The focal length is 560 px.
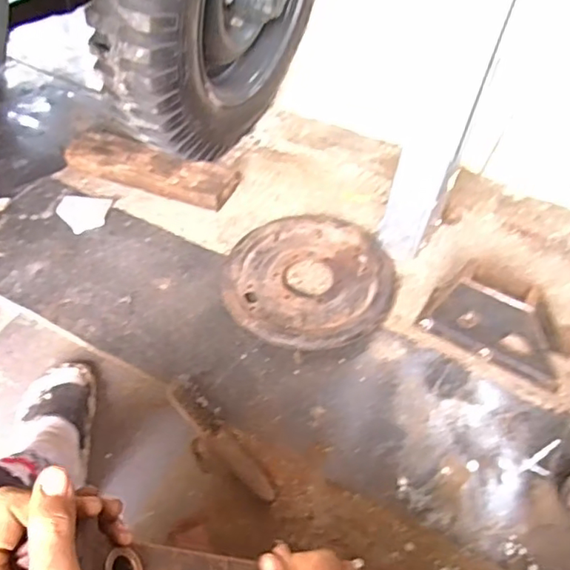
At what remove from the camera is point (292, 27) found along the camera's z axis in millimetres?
1171

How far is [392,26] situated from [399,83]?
0.124 m

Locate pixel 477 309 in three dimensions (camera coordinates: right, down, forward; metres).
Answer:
(0.296, 0.037, 0.878)

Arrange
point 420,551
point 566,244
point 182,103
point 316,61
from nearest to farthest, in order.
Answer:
point 420,551 → point 182,103 → point 566,244 → point 316,61

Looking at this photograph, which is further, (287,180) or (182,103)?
(287,180)

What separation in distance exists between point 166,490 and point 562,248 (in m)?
0.828

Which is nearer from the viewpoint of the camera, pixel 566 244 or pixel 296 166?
pixel 566 244

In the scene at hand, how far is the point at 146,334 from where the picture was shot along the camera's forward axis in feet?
3.007

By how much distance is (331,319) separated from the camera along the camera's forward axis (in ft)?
3.034

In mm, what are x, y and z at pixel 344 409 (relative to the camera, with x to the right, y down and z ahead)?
(91, 192, 861)

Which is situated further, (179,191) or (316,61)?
(316,61)

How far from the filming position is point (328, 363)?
2.978 ft

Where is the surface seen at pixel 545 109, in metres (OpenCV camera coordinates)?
(0.576, -0.390, 1.277)

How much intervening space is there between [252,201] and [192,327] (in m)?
0.317

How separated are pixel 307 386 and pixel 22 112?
924mm

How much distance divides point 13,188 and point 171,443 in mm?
644

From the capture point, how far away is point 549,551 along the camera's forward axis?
2.440 ft

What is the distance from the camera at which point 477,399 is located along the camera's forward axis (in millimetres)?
876

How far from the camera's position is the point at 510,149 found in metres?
1.211

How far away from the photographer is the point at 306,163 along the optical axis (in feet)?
3.943

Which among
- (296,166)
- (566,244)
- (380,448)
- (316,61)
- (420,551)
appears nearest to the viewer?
(420,551)

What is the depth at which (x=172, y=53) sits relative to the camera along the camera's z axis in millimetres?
835

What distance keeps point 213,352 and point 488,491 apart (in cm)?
45.3
